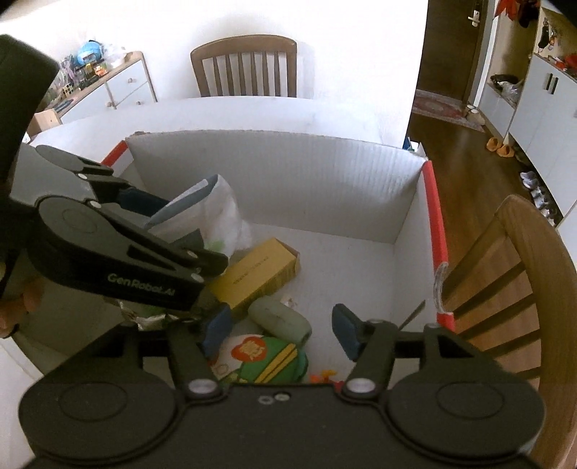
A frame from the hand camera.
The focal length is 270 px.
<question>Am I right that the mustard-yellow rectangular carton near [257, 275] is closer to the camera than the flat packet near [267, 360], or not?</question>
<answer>No.</answer>
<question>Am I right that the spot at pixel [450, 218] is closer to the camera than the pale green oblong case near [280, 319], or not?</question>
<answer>No.</answer>
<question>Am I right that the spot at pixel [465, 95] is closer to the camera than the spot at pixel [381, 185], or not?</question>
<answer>No.</answer>
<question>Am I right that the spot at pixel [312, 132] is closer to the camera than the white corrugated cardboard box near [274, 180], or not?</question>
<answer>No.</answer>
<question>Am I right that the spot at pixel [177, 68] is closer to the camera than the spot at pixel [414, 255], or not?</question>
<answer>No.</answer>
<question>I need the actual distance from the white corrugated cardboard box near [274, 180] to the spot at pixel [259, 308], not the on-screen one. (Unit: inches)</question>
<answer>4.3 in.</answer>
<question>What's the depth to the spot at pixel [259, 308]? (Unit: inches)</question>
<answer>7.6 in.</answer>
